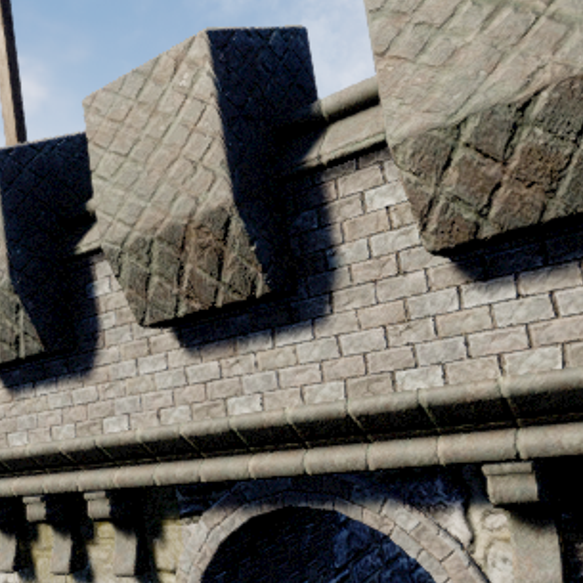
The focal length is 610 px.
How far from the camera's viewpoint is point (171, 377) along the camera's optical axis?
5.17 m

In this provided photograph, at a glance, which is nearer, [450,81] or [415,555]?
[450,81]

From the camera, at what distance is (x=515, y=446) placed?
3.44m

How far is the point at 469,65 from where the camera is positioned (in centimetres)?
308

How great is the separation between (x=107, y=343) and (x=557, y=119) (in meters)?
4.21

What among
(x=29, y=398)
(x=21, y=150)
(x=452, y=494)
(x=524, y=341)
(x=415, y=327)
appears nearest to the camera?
(x=524, y=341)

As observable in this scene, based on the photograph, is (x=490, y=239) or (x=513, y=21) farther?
(x=490, y=239)

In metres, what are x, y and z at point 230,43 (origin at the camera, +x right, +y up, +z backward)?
(-0.38, 1.70, -4.37)

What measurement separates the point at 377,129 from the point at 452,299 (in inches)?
46.9

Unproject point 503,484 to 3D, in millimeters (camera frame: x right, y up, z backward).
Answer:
(1306, -1181, -3546)

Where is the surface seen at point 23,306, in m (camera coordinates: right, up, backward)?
(-2.22, -0.14, -5.68)

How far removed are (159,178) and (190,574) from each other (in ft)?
11.4

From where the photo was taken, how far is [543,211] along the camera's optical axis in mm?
3039

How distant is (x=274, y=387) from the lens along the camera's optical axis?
177 inches

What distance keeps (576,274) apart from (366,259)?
1.37 m

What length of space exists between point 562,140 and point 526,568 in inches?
103

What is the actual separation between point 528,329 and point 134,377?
135 inches

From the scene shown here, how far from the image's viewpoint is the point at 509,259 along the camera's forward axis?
342 cm

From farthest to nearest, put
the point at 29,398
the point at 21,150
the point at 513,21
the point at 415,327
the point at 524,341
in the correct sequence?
the point at 29,398 > the point at 21,150 > the point at 415,327 > the point at 524,341 > the point at 513,21

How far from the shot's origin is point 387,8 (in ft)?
11.1

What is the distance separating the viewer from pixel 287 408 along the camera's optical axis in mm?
4395

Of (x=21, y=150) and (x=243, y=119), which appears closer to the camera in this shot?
(x=243, y=119)

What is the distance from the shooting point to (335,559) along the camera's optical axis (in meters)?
9.84
